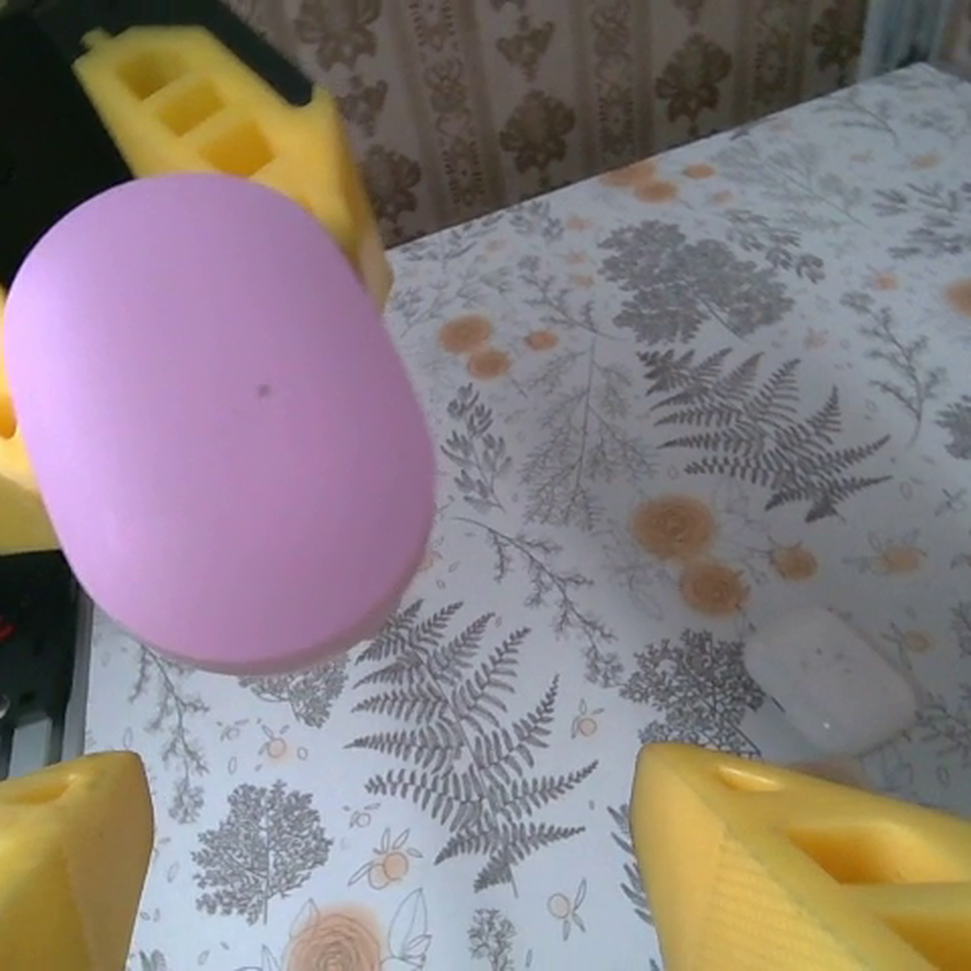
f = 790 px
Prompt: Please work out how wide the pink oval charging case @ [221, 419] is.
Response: 0.040 metres

